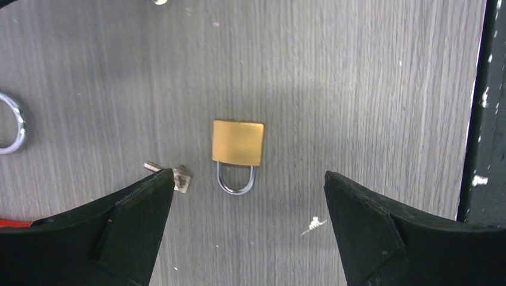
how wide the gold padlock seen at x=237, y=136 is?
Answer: Best guess: 0.036m.
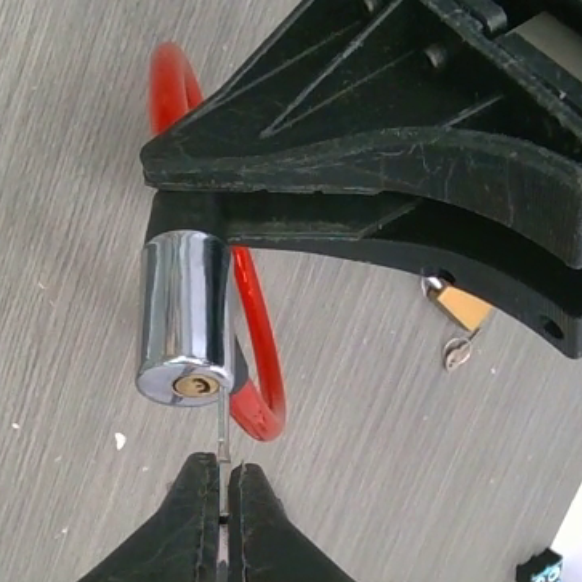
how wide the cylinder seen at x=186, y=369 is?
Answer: Best guess: 0.022m.
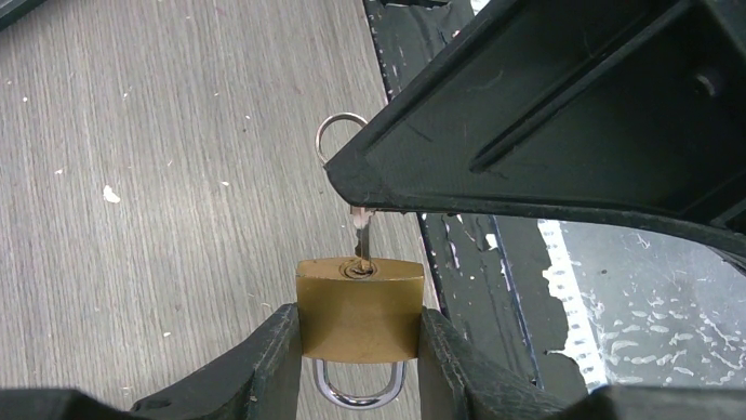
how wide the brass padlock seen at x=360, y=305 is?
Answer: Best guess: 0.036m.
